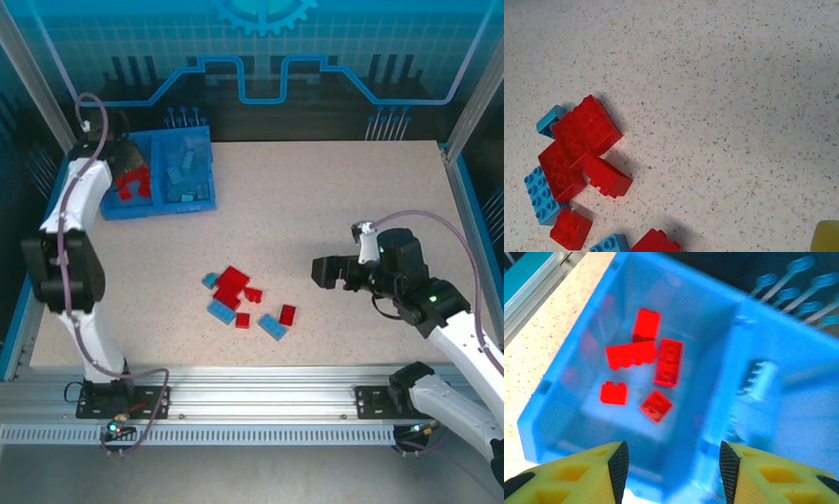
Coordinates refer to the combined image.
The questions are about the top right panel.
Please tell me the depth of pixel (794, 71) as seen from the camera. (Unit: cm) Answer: Depth: 30.3 cm.
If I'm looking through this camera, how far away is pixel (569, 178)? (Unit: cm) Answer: 34.5 cm.
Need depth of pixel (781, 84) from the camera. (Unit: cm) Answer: I'd say 30.4 cm.
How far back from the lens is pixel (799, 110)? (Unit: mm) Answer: Maybe 289 mm.
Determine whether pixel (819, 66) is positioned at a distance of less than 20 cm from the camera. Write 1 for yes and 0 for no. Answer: 0
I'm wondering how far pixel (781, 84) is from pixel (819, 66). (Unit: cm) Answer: The distance is about 3.5 cm.
